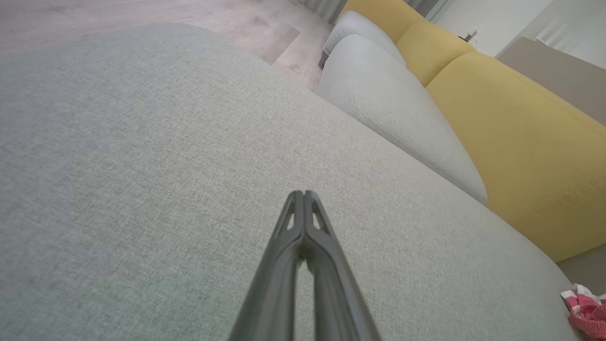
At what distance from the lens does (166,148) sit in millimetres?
189

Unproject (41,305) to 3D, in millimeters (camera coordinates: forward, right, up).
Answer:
(105, -126, -65)

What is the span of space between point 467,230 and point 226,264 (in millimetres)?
353

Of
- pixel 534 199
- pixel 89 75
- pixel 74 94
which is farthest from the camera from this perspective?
pixel 534 199

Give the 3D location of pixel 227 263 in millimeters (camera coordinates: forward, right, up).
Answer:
(157, -50, -62)

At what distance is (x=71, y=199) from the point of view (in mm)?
136

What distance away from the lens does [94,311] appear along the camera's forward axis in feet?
0.372

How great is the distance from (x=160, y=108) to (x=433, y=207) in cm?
35.5

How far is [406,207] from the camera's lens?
11.92 inches

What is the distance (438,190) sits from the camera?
0.399 m

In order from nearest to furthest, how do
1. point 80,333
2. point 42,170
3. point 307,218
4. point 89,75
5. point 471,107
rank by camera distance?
point 307,218 < point 80,333 < point 42,170 < point 89,75 < point 471,107

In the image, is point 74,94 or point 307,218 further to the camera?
point 74,94

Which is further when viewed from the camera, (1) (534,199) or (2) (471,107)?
(2) (471,107)

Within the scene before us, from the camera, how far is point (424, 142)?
0.664m

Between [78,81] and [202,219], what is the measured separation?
161 millimetres

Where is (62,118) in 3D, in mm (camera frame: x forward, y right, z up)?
(165, -171, 37)

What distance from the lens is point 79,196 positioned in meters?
0.139

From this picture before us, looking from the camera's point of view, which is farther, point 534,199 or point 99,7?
point 99,7

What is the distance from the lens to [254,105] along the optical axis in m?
0.286

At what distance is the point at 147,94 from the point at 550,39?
84.64 inches

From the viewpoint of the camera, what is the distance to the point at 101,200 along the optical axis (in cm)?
14.3

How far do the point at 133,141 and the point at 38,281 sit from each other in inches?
4.10

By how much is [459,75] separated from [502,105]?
0.436 meters
